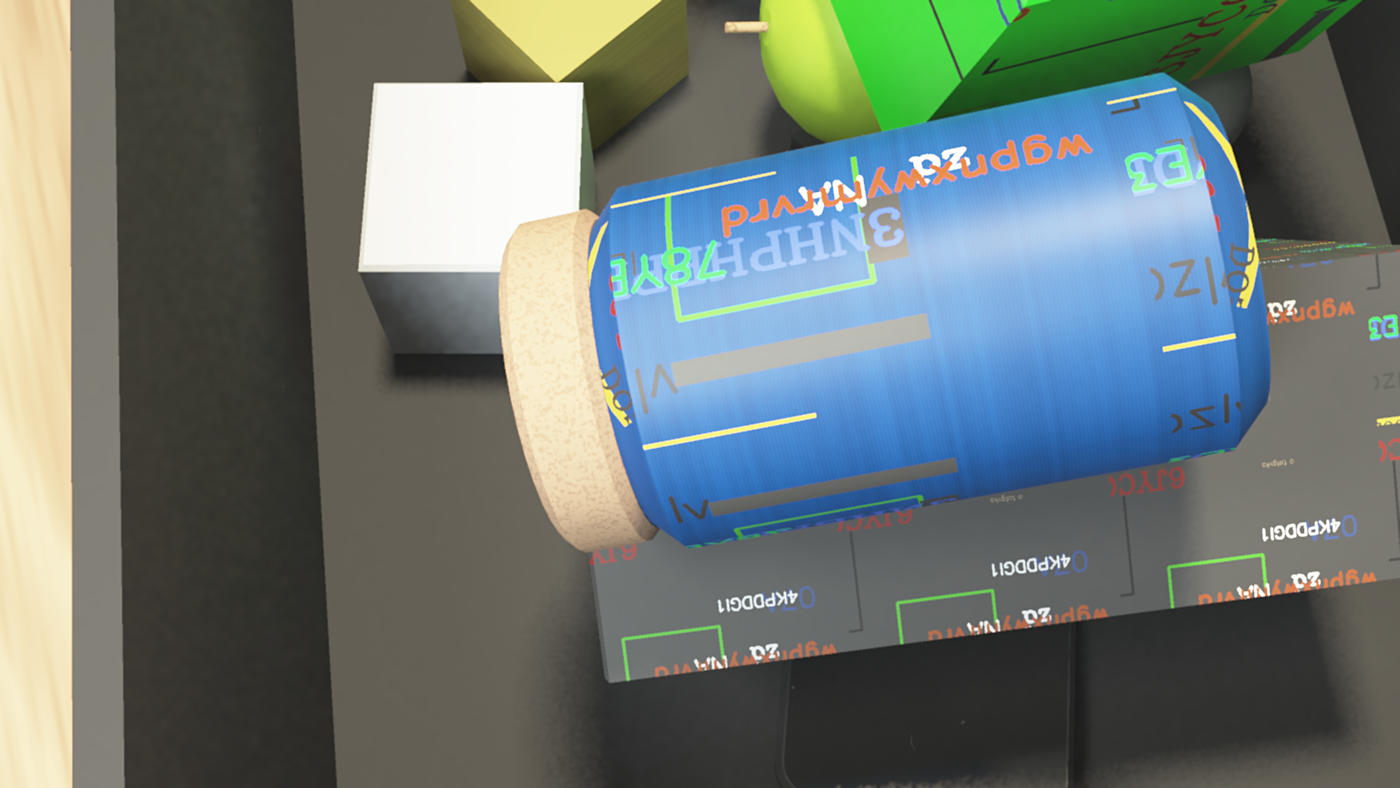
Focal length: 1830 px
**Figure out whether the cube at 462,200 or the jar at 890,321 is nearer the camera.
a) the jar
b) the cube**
a

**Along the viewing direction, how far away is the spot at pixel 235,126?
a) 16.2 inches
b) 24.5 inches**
a

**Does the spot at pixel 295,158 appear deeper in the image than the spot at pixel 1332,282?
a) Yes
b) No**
a

